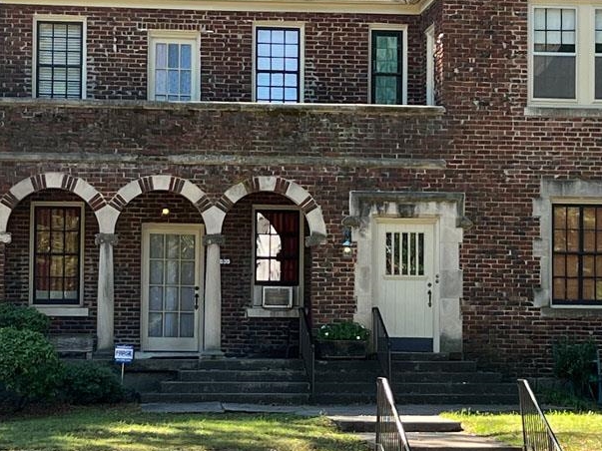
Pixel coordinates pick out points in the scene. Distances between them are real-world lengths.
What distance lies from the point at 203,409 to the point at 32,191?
16.5 feet

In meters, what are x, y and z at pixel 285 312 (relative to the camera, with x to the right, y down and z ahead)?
(-0.29, 1.58, 22.31)

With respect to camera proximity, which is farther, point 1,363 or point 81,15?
point 81,15

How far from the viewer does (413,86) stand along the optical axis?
76.1ft

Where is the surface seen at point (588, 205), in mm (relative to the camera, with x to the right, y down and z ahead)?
(4962, -354, 21305)

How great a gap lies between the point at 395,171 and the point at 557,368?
4242 mm

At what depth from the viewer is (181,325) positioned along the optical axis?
22.6 meters

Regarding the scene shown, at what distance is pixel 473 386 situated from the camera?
19.7 metres

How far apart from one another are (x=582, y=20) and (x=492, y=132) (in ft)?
8.30

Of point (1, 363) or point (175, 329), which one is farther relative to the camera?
point (175, 329)

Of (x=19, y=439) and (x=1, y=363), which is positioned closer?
(x=19, y=439)

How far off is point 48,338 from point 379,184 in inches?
242

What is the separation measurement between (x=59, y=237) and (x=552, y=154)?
8.88 meters

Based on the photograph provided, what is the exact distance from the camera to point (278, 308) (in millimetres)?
22259

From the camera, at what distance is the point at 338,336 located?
65.9 ft

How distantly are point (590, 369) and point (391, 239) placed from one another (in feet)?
12.9

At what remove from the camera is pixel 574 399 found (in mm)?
19901

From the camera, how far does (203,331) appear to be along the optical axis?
21.7 m

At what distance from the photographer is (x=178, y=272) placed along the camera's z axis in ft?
74.6

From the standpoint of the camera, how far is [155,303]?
74.2 ft

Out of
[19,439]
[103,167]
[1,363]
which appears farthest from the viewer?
[103,167]

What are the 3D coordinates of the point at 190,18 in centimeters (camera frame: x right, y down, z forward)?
(-207, -388, 2300)

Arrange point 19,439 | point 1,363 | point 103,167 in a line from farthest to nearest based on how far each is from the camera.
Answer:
point 103,167, point 1,363, point 19,439
